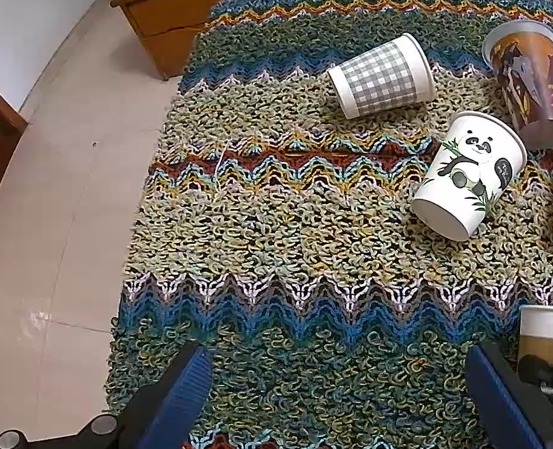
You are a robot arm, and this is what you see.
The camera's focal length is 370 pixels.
From where the camera is, is the point at (153, 126) the more distant one compared to the multicoloured knitted cloth @ (304, 267)? Write "skip" for anything that's not in the picture. Yes.
Where in the image can you see the grey checked cup? Write "skip" for anything that's not in the picture. (382, 76)
Who is nearer to the camera, the point at (139, 159) or the point at (233, 230)? The point at (233, 230).
